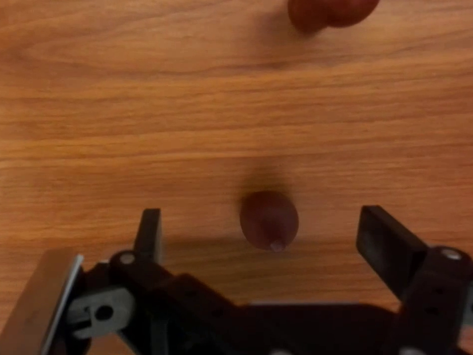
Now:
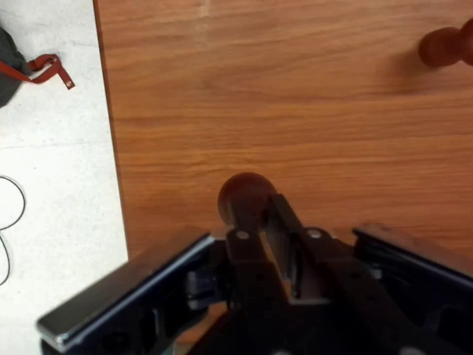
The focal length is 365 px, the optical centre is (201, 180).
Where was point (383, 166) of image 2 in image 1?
[252, 162]
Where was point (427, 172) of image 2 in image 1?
[306, 170]
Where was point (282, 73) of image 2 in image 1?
[110, 39]
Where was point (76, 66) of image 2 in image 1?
hidden
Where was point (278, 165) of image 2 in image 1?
[120, 160]
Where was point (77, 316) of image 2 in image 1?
on the gripper
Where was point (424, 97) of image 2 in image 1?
[296, 74]
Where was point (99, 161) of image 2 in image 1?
hidden
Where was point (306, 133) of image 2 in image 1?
[151, 120]
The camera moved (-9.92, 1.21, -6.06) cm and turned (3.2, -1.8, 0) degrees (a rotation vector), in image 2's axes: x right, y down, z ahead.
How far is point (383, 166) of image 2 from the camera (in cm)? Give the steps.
Match in image 1: (252, 162)
Lens distortion: small
Without the rotation = (252, 162) rotated by (-3.2, 1.8, 0) degrees = (264, 182)
Disparity in x = 264 - 383 = -119 px
Pixels from centre = 264 - 201 = 63 px
Depth = (focal length * move right - pixels from centre * move ahead) / disparity = (365 * (-9.92) - 63 * (-6.06)) / (-119) = (-3620.8 - (-381.78)) / (-119) = -3239.02 / (-119) = 27.2 cm
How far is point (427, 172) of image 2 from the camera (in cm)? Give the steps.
Match in image 1: (306, 170)
Lens distortion: small
Without the rotation = (306, 170) rotated by (-3.2, 1.8, 0) degrees = (319, 190)
Disparity in x = 319 - 427 = -108 px
Pixels from centre = 319 - 201 = 118 px
Depth = (focal length * move right - pixels from centre * move ahead) / disparity = (365 * (-9.92) - 118 * (-6.06)) / (-108) = (-3620.8 - (-715.08)) / (-108) = -2905.72 / (-108) = 26.9 cm
